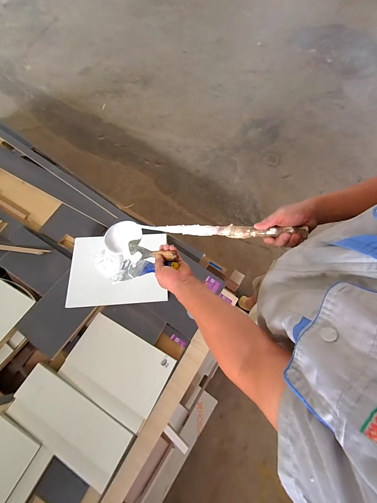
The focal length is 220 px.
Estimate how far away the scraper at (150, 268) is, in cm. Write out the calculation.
Opposite edges: (120, 276), (176, 262)
Real size ≈ 16.3 cm
Apparent size = √((176 - 120)² + (276 - 262)²) = 58 px
Distance = focal length × real size / apparent size = 220 × 16.3 / 58 = 61.8 cm
